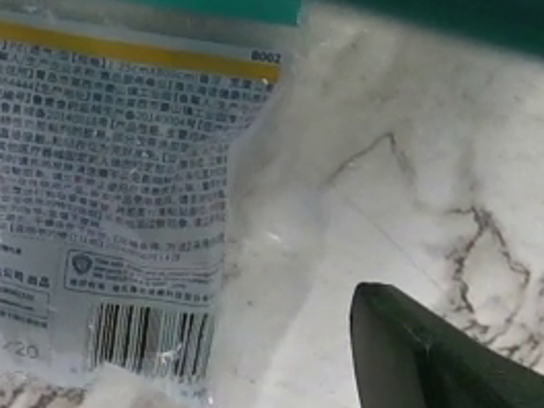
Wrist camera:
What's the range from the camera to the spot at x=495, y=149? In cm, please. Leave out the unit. 16.8
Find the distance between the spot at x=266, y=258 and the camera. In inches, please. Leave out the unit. 6.6
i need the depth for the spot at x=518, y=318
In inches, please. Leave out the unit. 7.4
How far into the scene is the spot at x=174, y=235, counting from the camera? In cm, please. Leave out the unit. 16.3
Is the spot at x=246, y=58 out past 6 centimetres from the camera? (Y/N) Y
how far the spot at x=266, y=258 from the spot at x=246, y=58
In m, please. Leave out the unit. 0.043
